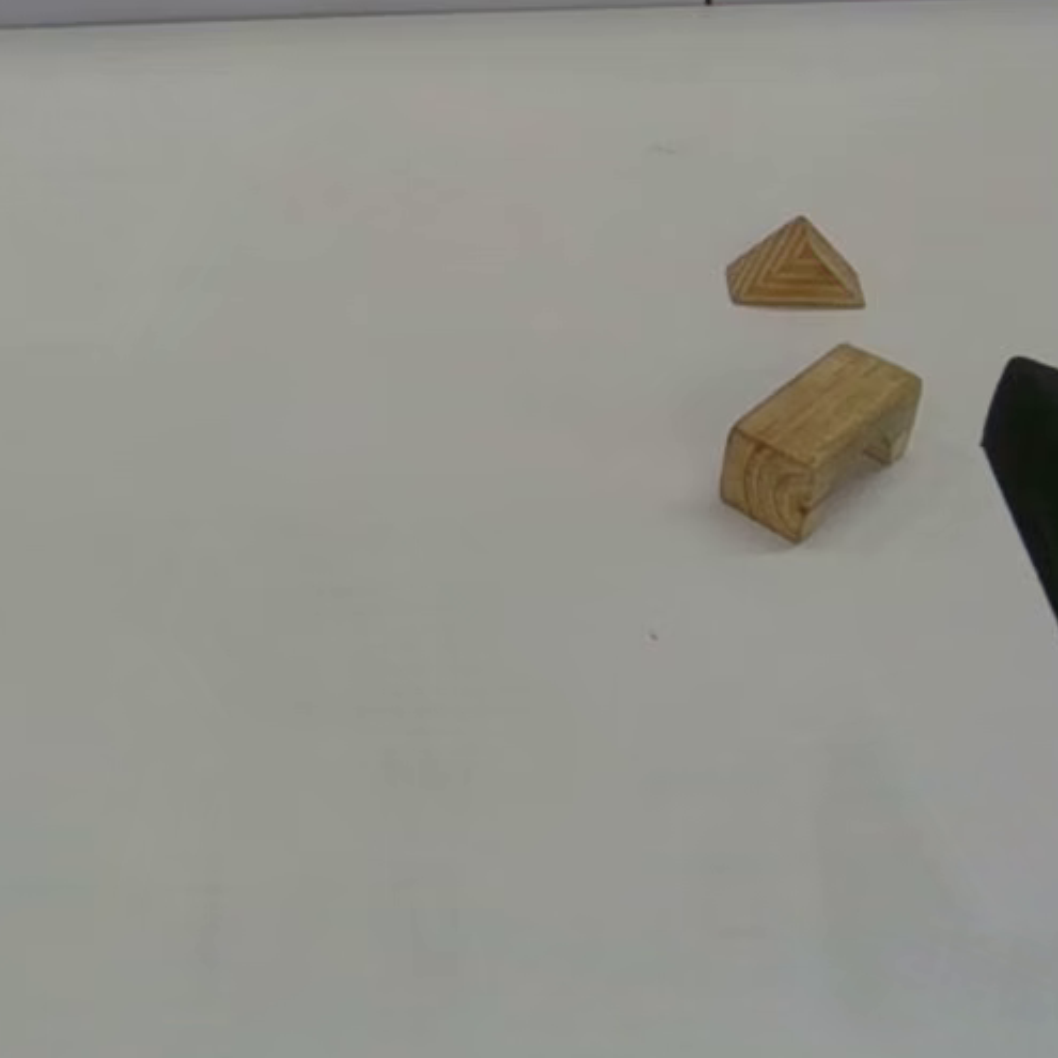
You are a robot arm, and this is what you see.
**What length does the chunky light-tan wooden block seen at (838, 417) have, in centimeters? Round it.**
7 cm

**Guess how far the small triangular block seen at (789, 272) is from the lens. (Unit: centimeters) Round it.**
50 cm

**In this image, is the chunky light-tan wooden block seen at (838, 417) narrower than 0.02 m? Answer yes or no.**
no

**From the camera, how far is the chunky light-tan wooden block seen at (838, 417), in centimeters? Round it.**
41 cm

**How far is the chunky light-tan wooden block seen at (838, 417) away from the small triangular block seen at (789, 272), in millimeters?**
113 mm

